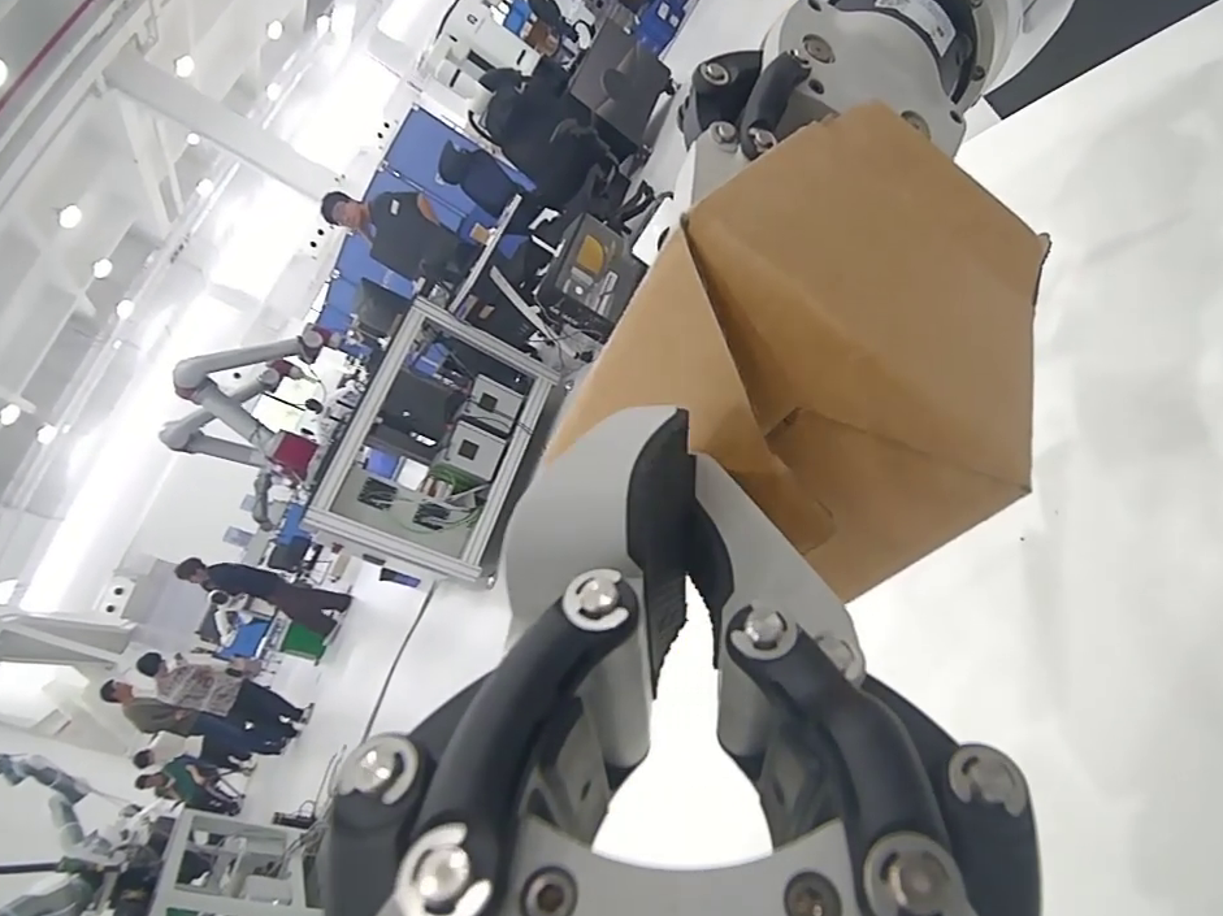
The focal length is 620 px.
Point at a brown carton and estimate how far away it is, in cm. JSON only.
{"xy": [836, 322], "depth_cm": 12.0}
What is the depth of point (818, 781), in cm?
7.2
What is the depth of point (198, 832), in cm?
349.6
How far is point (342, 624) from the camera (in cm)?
568.2
